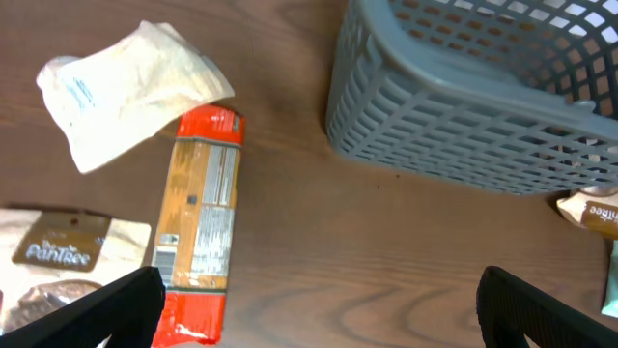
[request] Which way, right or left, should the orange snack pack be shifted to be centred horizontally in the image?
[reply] Right.
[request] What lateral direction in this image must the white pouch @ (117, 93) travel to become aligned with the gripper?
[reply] Right.
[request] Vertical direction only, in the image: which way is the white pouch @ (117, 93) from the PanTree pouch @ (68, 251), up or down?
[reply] Up.
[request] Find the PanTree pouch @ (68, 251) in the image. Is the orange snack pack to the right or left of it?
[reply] Right.
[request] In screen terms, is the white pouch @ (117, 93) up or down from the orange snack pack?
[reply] Up.
